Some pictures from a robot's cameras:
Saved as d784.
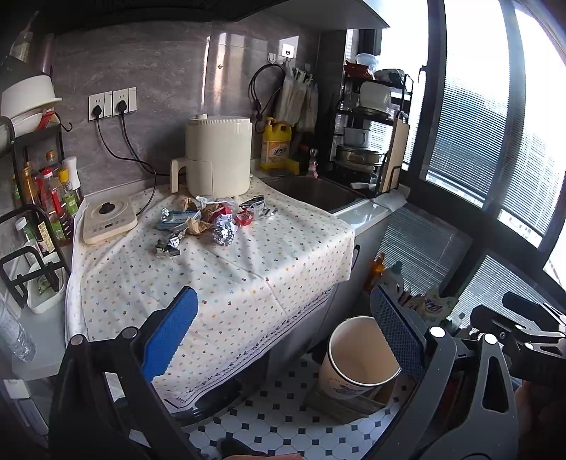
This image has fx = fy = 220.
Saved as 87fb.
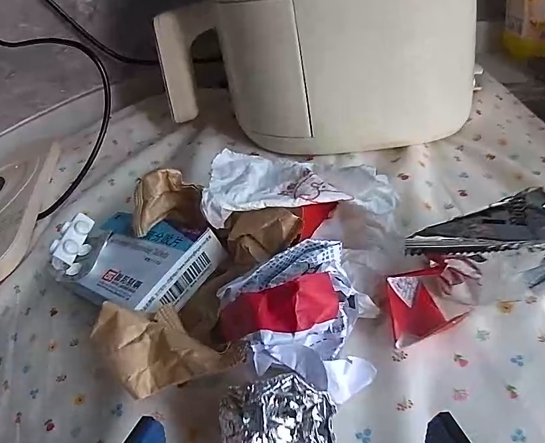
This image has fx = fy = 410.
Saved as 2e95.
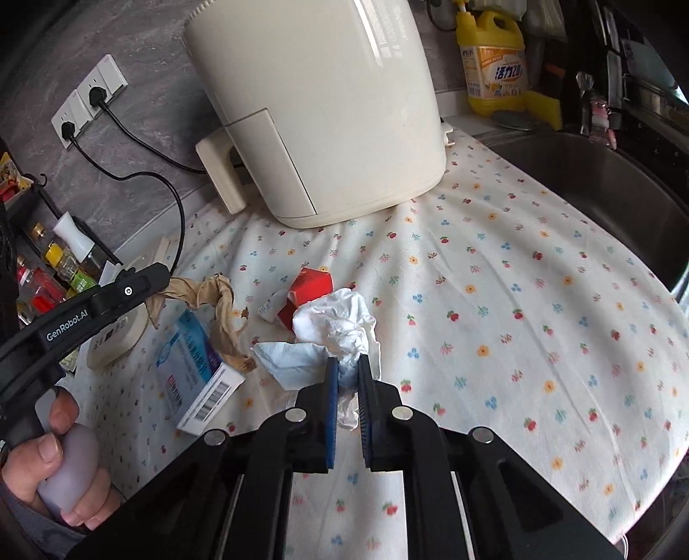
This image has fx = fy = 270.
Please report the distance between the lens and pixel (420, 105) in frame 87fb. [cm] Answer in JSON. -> {"result_cm": 28.9}
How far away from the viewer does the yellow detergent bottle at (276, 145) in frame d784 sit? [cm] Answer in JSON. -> {"result_cm": 92.8}
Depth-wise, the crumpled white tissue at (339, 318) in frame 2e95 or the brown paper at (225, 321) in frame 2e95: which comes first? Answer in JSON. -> {"result": "crumpled white tissue"}
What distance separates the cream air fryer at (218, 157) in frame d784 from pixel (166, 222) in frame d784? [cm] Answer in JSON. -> {"result_cm": 24.0}
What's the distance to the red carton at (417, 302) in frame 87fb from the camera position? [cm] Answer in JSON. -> {"result_cm": 19.3}
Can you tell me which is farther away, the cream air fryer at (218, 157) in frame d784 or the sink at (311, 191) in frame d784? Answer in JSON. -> {"result": "sink"}
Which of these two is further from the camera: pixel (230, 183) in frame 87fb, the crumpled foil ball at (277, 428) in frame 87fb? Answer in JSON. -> {"result": "pixel (230, 183) in frame 87fb"}
